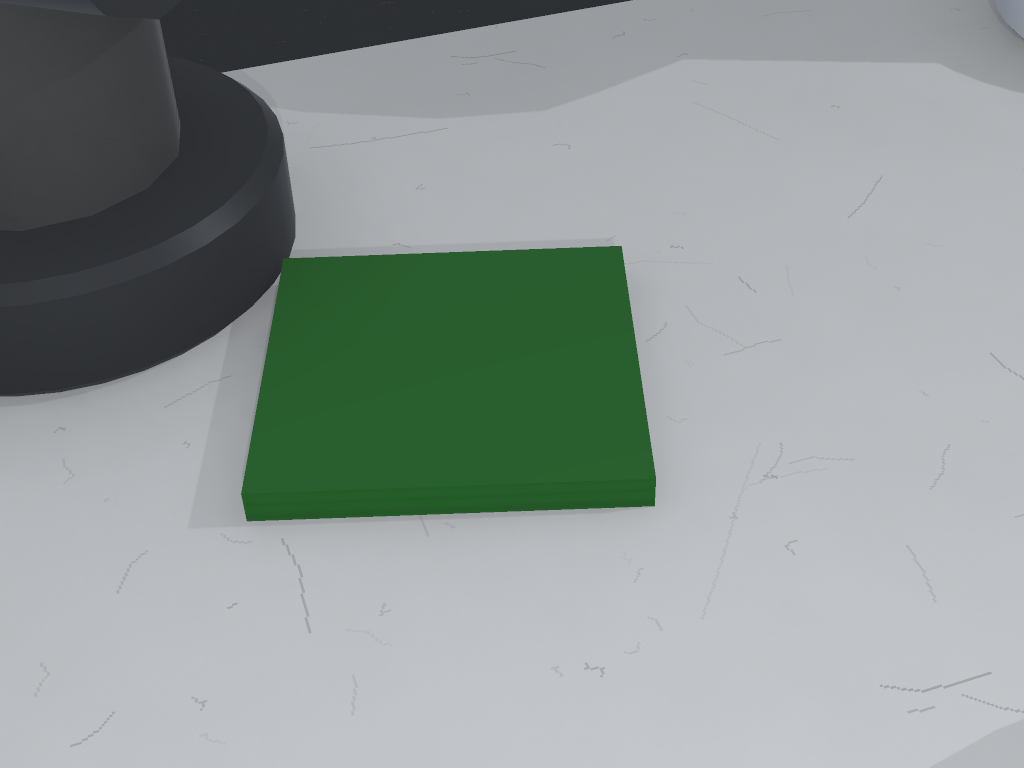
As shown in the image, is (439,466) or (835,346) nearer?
(439,466)

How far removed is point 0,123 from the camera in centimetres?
34.1

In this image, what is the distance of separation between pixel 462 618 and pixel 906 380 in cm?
13.5

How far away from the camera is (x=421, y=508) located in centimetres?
32.5

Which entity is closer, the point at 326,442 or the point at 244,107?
the point at 326,442

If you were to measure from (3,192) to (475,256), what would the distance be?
124 millimetres

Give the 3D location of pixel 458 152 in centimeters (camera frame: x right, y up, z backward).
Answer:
(-1.7, 7.4, -45.3)

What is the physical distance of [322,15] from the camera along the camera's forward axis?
2075mm

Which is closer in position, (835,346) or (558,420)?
(558,420)

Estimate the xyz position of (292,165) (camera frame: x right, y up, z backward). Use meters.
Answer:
(-0.070, 0.070, -0.450)

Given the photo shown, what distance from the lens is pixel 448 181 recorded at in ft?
1.442

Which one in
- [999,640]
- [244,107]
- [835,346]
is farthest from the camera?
[244,107]

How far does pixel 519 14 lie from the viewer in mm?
2058

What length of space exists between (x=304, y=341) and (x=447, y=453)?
59 mm

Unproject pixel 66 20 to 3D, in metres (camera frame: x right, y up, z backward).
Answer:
(-0.106, 0.087, -0.335)

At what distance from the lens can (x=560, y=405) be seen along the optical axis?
341 millimetres

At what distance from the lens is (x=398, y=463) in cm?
32.7

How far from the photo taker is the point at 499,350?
359 mm

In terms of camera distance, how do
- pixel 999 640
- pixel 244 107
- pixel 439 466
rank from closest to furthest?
pixel 999 640 < pixel 439 466 < pixel 244 107

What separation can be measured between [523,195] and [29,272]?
0.500ft

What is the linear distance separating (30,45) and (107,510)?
11.1 centimetres

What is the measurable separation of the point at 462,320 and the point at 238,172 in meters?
0.074

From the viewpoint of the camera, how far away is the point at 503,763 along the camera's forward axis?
10.75 inches
